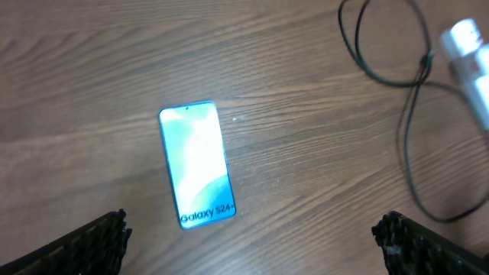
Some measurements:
the phone est. width:
0.08 m.
object length the phone:
0.16 m.
distance camera to the phone:
0.33 m.
